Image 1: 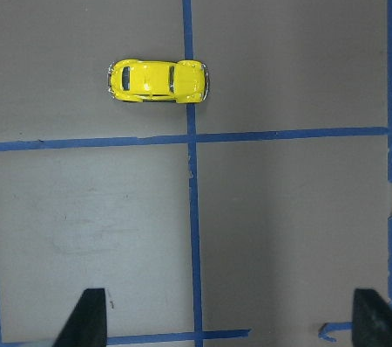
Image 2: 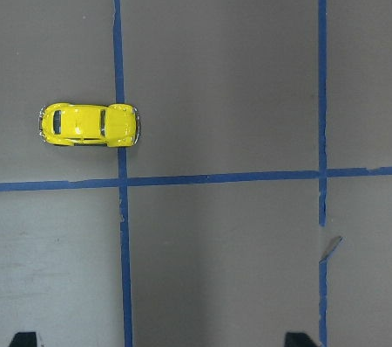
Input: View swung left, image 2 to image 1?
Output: yes
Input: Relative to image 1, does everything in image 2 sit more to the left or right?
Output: left
